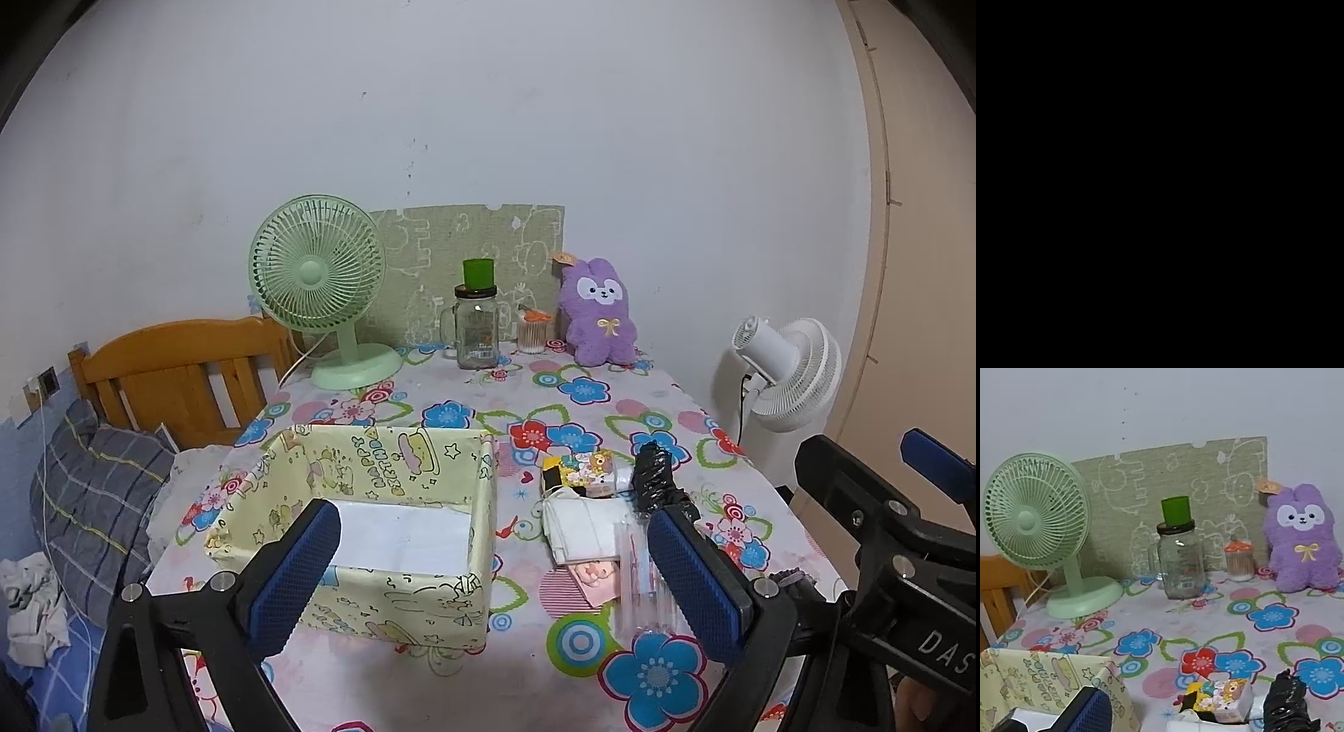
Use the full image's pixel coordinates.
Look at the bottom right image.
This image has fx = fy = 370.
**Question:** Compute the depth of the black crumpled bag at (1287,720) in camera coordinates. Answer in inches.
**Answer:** I'd estimate 11.7 in.

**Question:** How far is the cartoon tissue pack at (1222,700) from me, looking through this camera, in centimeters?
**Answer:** The cartoon tissue pack at (1222,700) sits about 35.0 cm away.

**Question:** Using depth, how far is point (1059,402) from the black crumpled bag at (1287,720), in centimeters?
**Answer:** approx 77.2 cm

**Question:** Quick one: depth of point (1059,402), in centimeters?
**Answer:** Approximately 77.1 cm.

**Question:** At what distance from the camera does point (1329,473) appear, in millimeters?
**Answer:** 688 mm.

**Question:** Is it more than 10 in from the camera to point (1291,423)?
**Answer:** yep

